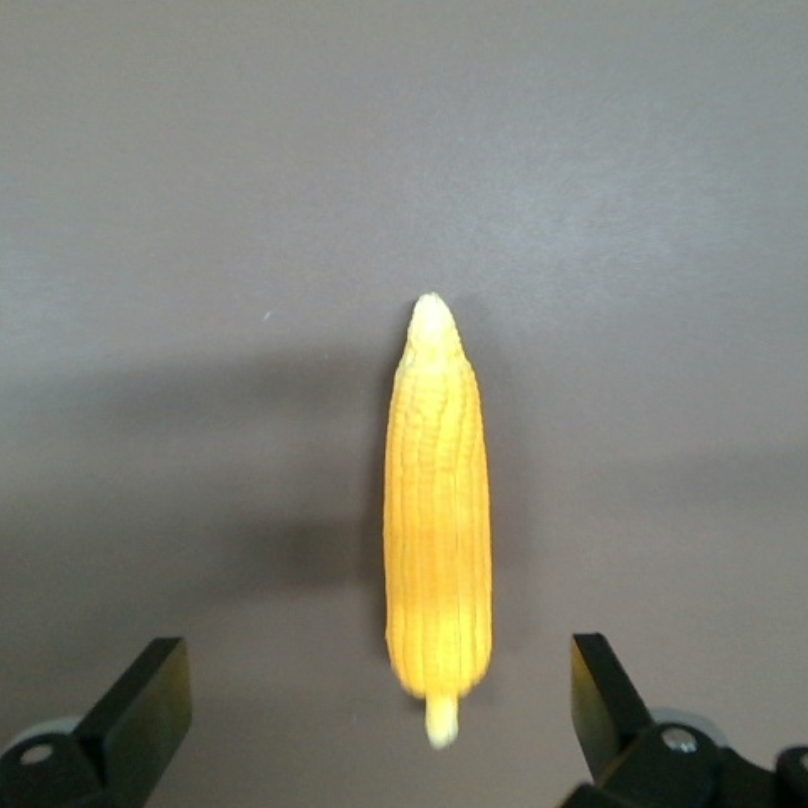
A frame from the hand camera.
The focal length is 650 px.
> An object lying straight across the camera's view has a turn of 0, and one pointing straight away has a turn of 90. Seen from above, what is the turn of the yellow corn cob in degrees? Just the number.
89
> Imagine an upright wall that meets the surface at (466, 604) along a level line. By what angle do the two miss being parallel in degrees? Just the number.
61
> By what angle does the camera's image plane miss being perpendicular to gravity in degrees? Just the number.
9
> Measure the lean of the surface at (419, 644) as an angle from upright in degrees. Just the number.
73
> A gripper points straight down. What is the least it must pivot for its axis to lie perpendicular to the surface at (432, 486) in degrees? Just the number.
5
